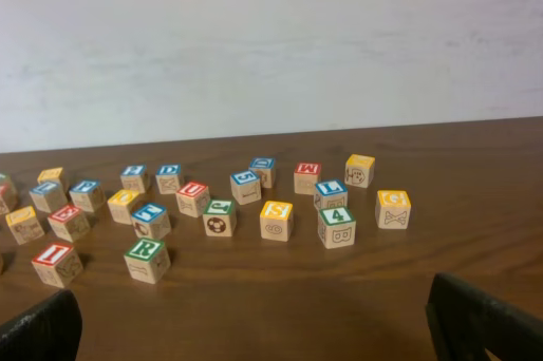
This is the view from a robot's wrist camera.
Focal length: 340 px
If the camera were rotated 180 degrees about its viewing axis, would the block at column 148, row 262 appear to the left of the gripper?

no

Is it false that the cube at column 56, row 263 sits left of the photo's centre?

no

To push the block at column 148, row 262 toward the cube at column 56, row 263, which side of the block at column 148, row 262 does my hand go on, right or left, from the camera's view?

right

